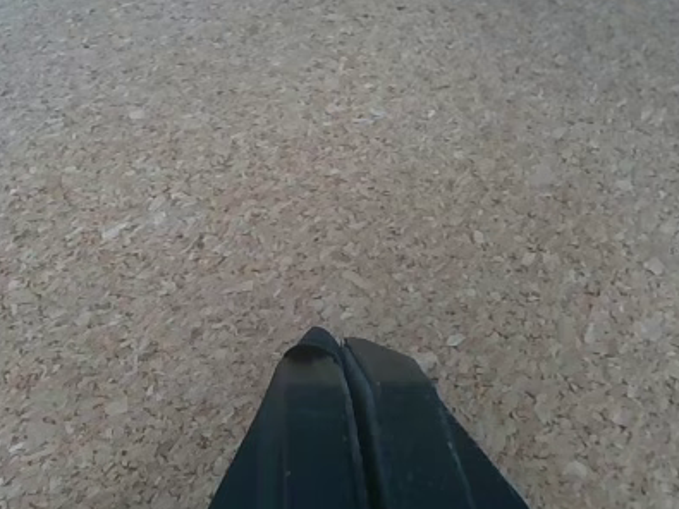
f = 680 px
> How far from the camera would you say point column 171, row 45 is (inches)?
around 7 in
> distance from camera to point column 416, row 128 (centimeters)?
around 15 cm
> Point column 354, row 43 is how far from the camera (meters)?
around 0.17 m
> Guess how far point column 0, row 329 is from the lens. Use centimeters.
around 11 cm
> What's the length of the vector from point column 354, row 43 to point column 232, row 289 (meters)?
around 0.08 m
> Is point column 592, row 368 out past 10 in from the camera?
nope
